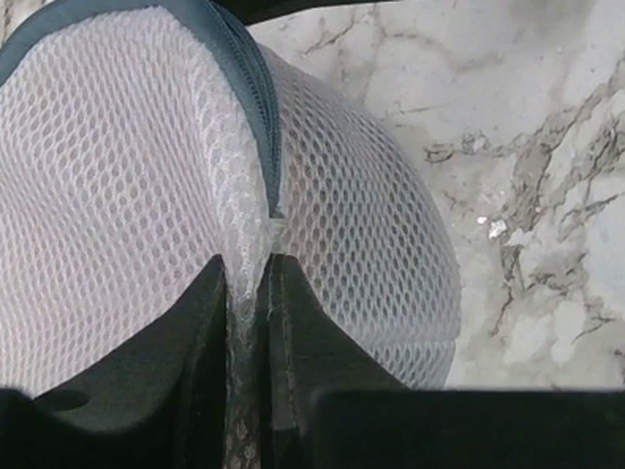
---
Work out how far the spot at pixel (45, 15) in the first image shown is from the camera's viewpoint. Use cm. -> Around 17.6 cm.
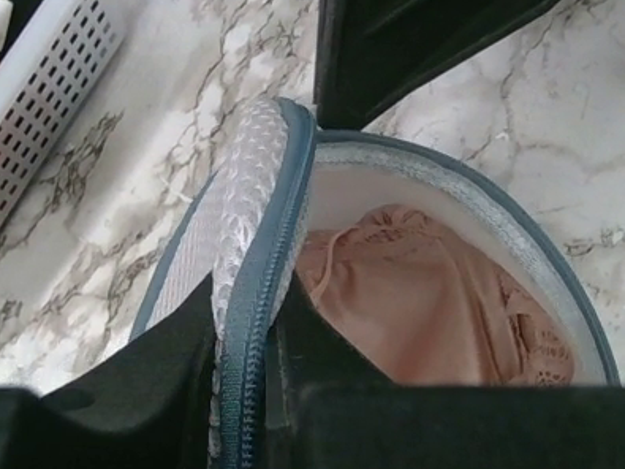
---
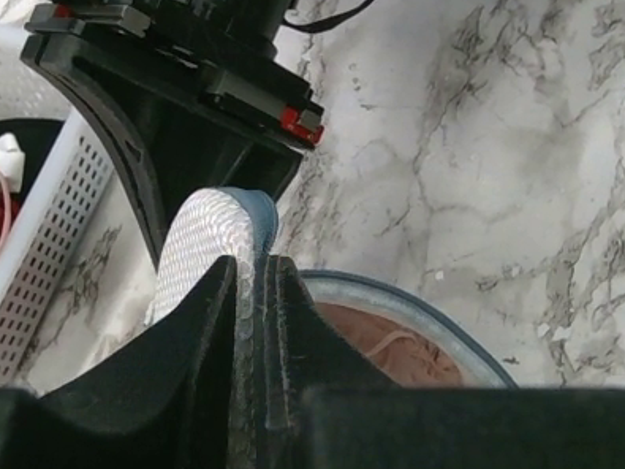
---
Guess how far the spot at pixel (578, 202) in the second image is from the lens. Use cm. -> It's about 34.2 cm away.
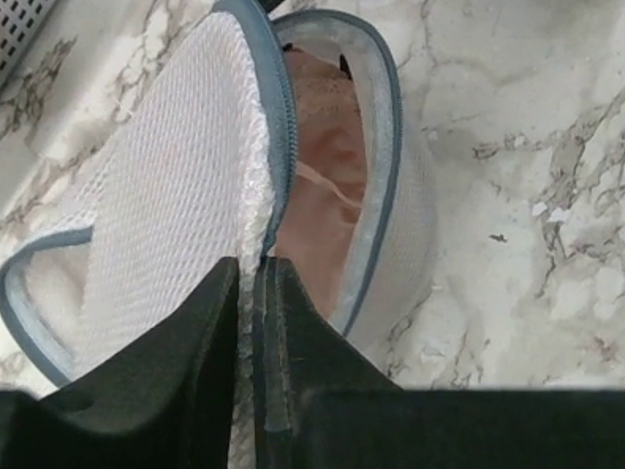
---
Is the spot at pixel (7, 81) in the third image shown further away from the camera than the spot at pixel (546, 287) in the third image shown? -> Yes.
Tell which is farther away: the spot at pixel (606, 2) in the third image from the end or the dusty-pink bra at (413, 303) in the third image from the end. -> That would be the spot at pixel (606, 2) in the third image from the end.
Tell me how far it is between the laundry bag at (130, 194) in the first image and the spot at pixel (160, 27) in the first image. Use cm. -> roughly 4.0 cm
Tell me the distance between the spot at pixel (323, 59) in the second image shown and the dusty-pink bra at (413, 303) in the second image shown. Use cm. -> Around 8.2 cm.
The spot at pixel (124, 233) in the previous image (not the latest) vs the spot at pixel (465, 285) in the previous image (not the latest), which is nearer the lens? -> the spot at pixel (465, 285) in the previous image (not the latest)
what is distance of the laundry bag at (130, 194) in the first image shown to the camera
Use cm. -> Maybe 16.1 cm.
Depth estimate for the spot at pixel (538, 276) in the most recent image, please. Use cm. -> It's roughly 35.6 cm from the lens.
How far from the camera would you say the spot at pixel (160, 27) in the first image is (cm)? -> Close to 15.6 cm.
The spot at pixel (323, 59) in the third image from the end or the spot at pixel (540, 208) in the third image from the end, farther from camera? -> The spot at pixel (540, 208) in the third image from the end, it's more distant.
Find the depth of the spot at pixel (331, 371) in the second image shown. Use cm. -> Estimated at 8.6 cm.
